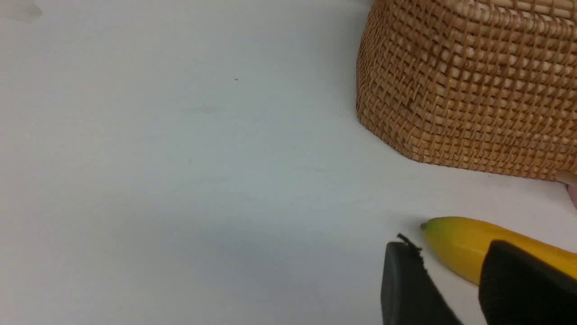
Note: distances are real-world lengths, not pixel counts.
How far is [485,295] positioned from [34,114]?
0.968ft

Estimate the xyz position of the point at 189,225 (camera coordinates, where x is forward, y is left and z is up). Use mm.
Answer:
(238, 59, -34)

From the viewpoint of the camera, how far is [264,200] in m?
0.26

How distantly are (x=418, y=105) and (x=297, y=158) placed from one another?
9.1 cm

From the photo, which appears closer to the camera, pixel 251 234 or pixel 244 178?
pixel 251 234

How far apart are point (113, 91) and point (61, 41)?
8.5cm

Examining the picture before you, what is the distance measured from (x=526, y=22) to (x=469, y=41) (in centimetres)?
3.2

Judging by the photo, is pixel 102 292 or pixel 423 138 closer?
pixel 102 292

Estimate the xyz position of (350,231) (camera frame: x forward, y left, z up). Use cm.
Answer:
(25.1, -3.7, -4.0)

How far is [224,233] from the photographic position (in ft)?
0.78

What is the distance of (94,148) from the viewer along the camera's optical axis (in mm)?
269

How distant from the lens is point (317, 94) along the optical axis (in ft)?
1.14

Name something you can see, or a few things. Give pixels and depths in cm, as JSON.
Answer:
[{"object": "basket wall", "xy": [469, 89], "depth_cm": 26.3}]

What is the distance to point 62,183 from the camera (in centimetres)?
24.6

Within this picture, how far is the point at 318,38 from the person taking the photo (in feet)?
1.37

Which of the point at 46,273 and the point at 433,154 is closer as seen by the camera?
the point at 46,273

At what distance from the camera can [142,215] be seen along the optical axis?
0.780 ft

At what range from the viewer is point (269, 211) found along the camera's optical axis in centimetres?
25.3
